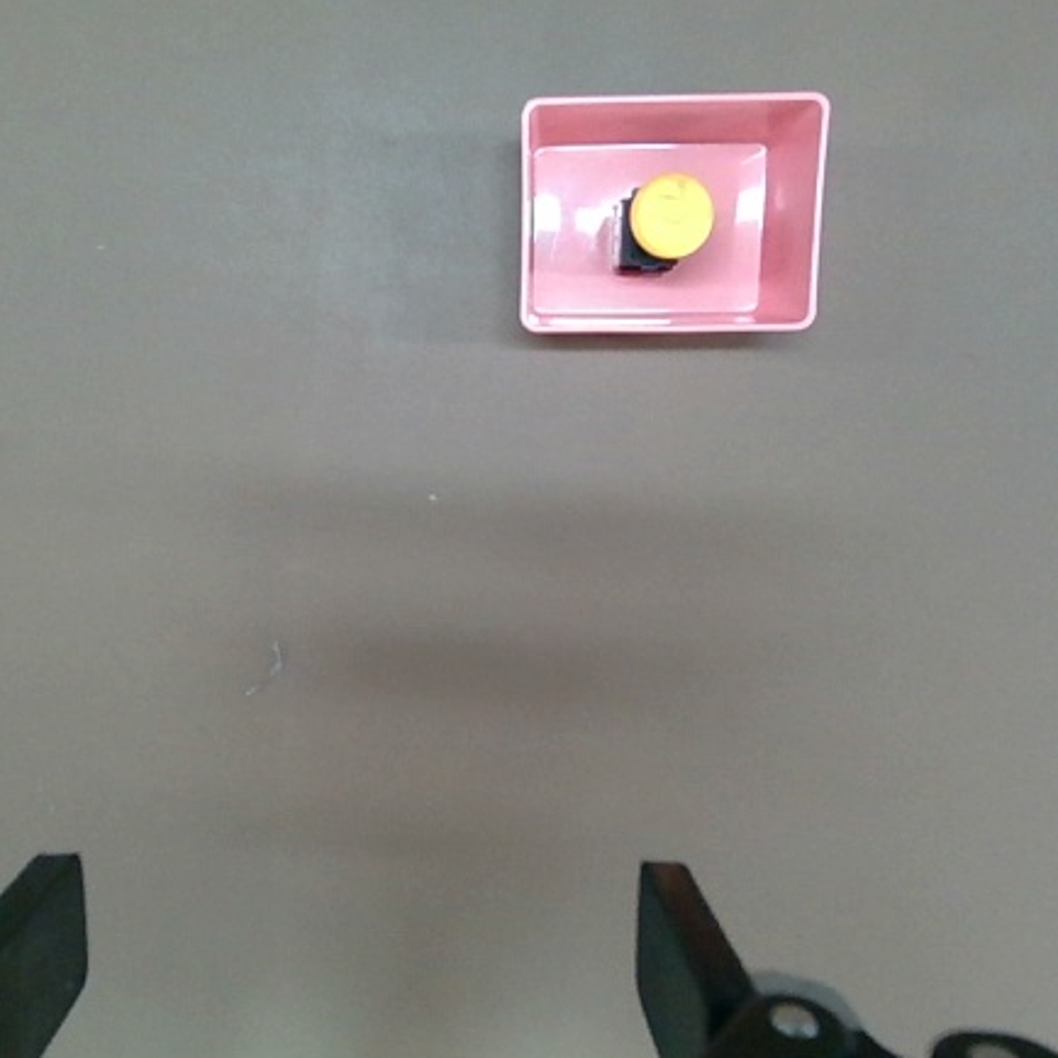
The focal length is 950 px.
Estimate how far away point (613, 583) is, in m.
0.56
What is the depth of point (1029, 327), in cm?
52.2
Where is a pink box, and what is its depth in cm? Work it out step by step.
Position in the image: (591, 147)
Edge pixels: (525, 213), (820, 213)
Size in pixels = 820 - 525 = 295 px
Physical size ~ 15.2 cm
Distance = focal length * physical size / size in pixels = 950 * 15.2 / 295 = 48.9 cm
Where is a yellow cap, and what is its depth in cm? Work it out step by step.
Position in the image: (674, 208)
Edge pixels: (671, 174), (671, 259)
Size in pixels = 259 - 174 = 85 px
Physical size ~ 3.9 cm
Distance = focal length * physical size / size in pixels = 950 * 3.9 / 85 = 43.6 cm
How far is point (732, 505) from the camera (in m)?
0.55
